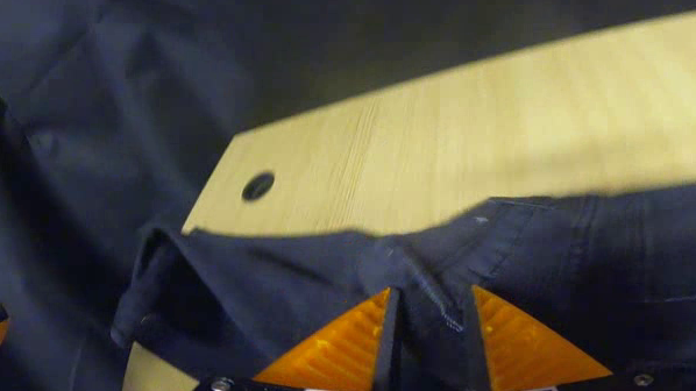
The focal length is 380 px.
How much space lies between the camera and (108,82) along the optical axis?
499 millimetres

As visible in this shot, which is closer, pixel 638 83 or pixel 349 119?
pixel 638 83

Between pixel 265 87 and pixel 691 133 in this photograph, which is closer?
pixel 691 133

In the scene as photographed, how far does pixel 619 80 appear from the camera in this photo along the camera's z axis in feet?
0.862

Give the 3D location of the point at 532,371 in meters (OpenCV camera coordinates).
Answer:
(0.046, 0.057, 0.082)

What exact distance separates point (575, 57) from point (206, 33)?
46.6cm

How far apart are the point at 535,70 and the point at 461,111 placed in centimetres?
10.0

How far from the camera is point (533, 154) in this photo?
0.287 m

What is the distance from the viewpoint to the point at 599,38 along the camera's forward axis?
312 mm

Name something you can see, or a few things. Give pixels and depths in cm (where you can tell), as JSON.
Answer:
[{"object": "jeans", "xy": [666, 277]}, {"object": "wooden table", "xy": [608, 102], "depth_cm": 25.9}]

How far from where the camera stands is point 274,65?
1.571ft

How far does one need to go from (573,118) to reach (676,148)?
103 mm

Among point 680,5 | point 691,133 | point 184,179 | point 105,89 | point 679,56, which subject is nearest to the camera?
point 691,133

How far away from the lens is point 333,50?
1.452ft

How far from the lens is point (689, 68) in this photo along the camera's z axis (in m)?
0.216

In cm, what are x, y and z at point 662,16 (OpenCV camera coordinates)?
(38.9, -24.3, 29.0)

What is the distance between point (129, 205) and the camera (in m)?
0.695

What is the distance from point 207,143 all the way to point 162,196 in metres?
0.189
